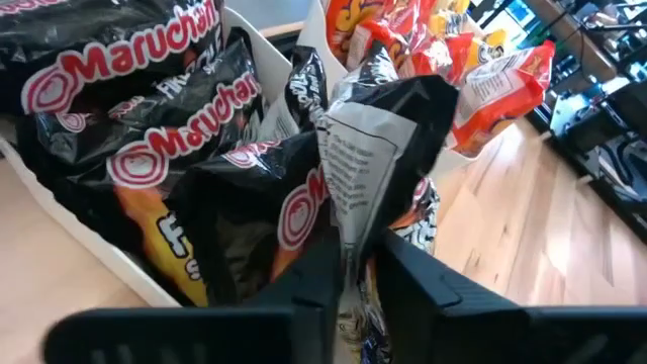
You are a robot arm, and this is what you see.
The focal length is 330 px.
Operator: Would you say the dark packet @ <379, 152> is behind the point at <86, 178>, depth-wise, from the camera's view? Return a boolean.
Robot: False
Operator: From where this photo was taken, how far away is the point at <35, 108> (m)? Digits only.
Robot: 0.113
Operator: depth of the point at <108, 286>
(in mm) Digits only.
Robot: 172
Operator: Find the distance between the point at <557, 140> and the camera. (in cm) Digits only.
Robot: 59.9
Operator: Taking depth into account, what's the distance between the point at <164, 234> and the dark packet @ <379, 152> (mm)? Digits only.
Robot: 94
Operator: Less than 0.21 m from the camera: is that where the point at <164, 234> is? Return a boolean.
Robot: True
